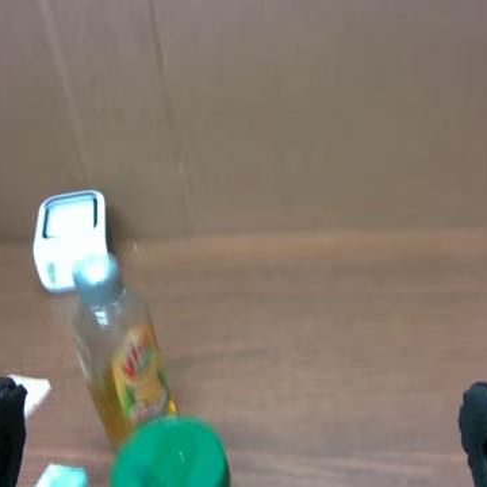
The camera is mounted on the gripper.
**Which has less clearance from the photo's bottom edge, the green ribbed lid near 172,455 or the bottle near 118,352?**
the green ribbed lid

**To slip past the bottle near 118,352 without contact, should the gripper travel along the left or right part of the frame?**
right

